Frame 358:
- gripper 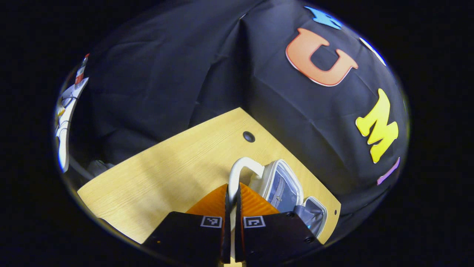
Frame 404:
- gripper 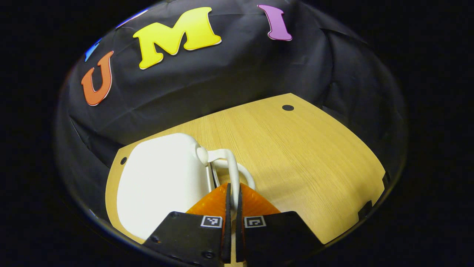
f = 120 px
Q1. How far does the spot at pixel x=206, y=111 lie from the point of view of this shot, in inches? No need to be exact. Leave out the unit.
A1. 20

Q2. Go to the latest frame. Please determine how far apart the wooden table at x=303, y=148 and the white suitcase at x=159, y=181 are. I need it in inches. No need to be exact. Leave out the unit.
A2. 15

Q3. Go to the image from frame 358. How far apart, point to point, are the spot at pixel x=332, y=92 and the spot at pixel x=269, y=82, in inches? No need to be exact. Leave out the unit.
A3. 11

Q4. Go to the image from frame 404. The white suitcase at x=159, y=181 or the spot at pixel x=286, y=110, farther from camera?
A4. spot at pixel x=286, y=110

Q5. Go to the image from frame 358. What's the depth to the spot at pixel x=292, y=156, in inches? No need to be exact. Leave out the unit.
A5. 20

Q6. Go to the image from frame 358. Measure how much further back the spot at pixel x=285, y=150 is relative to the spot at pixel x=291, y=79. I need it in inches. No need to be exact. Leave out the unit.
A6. 5

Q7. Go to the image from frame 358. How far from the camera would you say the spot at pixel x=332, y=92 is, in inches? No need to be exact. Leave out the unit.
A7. 12

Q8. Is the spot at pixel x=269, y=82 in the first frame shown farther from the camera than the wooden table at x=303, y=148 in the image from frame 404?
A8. Yes

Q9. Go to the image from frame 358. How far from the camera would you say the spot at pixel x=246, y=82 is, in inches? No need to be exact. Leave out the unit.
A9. 19

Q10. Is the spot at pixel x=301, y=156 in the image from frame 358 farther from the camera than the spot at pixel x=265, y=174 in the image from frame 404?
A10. Yes

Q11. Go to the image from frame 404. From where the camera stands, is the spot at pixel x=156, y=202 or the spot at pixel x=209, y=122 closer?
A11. spot at pixel x=156, y=202

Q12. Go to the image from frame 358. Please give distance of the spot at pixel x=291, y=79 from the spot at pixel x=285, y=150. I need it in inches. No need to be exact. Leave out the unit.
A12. 14

